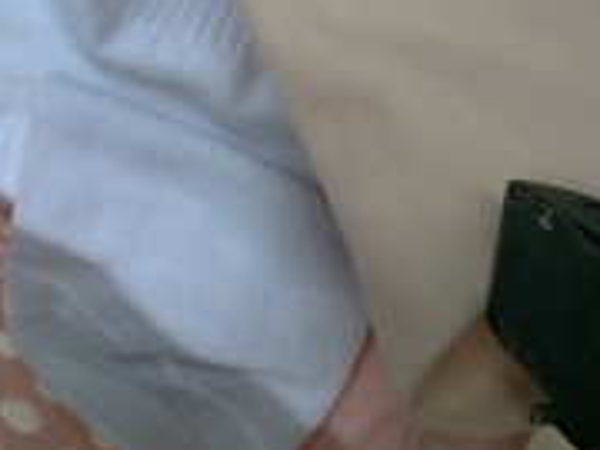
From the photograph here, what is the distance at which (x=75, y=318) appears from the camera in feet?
0.531

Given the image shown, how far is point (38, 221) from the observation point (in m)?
0.155

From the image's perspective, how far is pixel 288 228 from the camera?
15.7cm

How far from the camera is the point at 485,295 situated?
10.7 centimetres

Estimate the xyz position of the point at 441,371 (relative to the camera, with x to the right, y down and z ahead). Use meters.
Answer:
(0.020, 0.021, 0.112)

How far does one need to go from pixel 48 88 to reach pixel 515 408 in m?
0.107

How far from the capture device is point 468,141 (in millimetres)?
106

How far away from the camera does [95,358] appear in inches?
6.35

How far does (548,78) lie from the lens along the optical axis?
113mm

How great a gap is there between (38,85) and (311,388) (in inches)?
3.50

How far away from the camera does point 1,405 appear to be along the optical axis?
135mm

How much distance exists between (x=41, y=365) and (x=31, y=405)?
0.044 ft

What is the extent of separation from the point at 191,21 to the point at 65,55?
0.093 ft

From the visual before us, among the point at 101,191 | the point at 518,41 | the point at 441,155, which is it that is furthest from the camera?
the point at 101,191

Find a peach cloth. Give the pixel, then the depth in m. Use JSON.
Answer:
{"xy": [531, 28], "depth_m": 0.130}

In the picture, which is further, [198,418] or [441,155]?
[198,418]

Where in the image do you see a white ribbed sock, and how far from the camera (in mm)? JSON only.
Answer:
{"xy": [165, 261], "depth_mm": 158}

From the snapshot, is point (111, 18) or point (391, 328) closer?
point (391, 328)

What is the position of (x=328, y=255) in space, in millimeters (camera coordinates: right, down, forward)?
(5, 6, 158)
